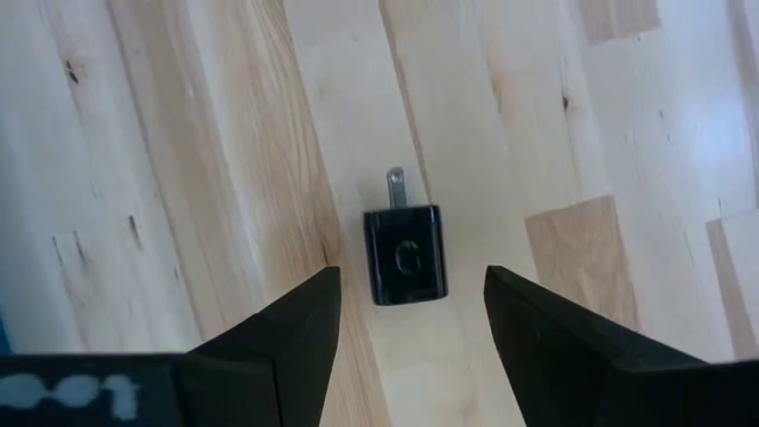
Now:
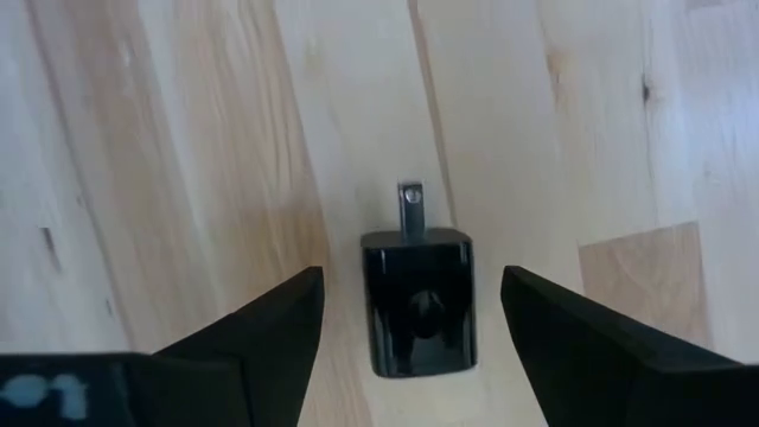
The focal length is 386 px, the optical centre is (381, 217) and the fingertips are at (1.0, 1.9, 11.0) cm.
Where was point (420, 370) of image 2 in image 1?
[406, 299]
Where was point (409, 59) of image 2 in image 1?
[392, 86]
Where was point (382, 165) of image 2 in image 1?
[375, 162]
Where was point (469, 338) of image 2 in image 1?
[439, 276]
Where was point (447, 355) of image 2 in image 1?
[425, 287]
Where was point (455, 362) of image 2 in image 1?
[432, 293]
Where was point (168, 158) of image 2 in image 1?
[221, 163]
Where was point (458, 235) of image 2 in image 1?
[431, 205]
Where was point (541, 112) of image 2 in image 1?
[490, 121]
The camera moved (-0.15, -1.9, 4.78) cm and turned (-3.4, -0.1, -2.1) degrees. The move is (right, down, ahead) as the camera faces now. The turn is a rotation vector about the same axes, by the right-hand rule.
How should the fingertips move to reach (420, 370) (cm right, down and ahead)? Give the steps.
In image 1: (406, 299)
Lens distortion: small
With the camera's turn undone = (406, 299) rotated by (3.4, 0.1, 2.1) degrees = (404, 276)
Shift in y = 276 - 370 = -94 px
Pixels from centre = 276 - 217 = 59 px
Depth = (focal length × move down - pixels from centre × move ahead) / shift = (386 × (-1.9) - 59 × 4.78) / (-94) = (-733.4 - 282.02) / (-94) = -1015.42 / (-94) = 10.8 cm
Right of the camera = (x - centre x) × depth / focal length = (420 - 381) × 10.8 / 386 = 1.1 cm
Down from the camera = (y - centre y) × depth / focal length = (370 - 217) × 10.8 / 386 = 4.3 cm
From the fingertips = (right, down, depth) - fingertips = (1.1, 4.3, 10.8) - (1.0, 1.9, 11.0) = (0.1, 2.4, -0.2) cm
Would closing now pinch that exact spot? no
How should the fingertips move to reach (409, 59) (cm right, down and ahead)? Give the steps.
In image 1: (392, 86)
Lens distortion: small
With the camera's turn undone = (392, 86) rotated by (3.4, 0.1, 2.1) degrees = (398, 60)
Shift in x = 398 - 409 = -11 px
Pixels from centre = 398 - 381 = 17 px
Depth = (focal length × move right - pixels from centre × move ahead) / shift = (386 × (-0.15) - 17 × 4.78) / (-11) = (-57.9 - 81.26) / (-11) = -139.16 / (-11) = 12.7 cm
Right of the camera = (x - centre x) × depth / focal length = (409 - 381) × 12.7 / 386 = 0.9 cm
Down from the camera = (y - centre y) × depth / focal length = (59 - 217) × 12.7 / 386 = -5.2 cm
From the fingertips = (right, down, depth) - fingertips = (0.9, -5.2, 12.7) - (1.0, 1.9, 11.0) = (-0.1, -7.1, 1.7) cm
Would closing now pinch that exact spot? no
